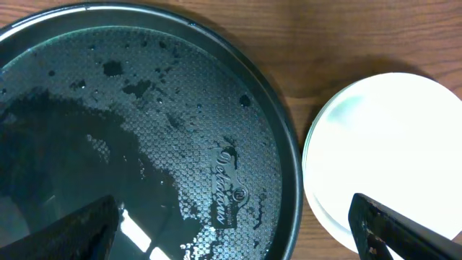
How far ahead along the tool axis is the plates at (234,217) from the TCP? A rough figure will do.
12 centimeters
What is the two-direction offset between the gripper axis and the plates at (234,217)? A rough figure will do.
right 1 centimeter / down 12 centimeters
